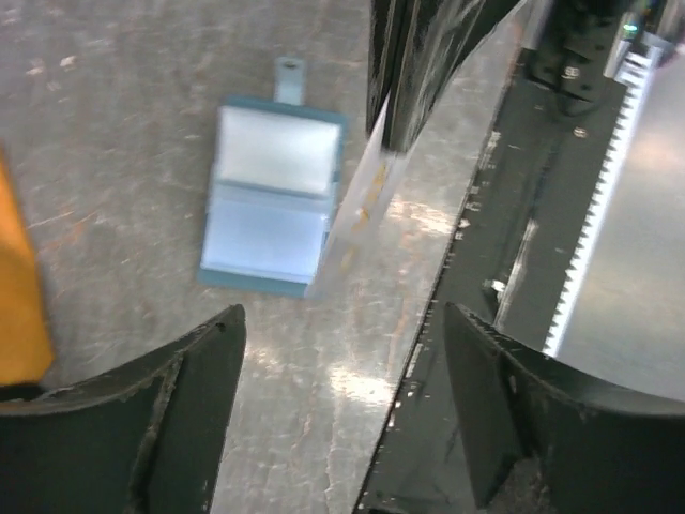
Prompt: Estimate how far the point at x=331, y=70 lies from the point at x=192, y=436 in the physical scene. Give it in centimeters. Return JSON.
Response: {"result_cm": 33.2}

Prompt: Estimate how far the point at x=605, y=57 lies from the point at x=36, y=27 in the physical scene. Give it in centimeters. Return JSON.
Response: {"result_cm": 48.9}

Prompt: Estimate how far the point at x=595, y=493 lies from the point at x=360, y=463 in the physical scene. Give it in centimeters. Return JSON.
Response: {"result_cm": 33.5}

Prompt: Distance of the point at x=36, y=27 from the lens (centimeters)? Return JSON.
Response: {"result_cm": 33.2}

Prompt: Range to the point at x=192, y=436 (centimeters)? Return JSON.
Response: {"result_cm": 10.4}

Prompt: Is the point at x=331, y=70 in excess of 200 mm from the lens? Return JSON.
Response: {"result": true}

